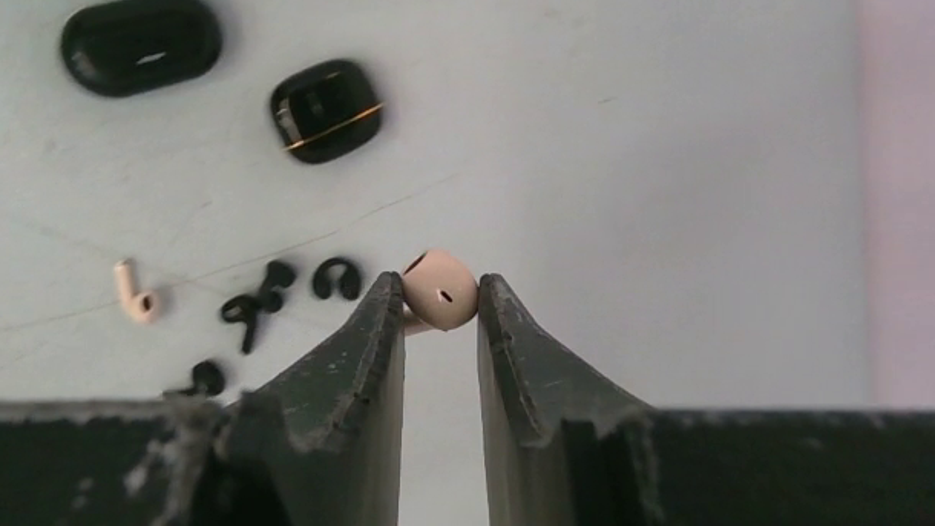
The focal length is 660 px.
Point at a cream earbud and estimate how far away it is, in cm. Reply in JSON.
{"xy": [138, 302], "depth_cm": 30.1}
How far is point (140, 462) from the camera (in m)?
0.03
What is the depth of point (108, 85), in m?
0.28
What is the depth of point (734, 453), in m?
0.03
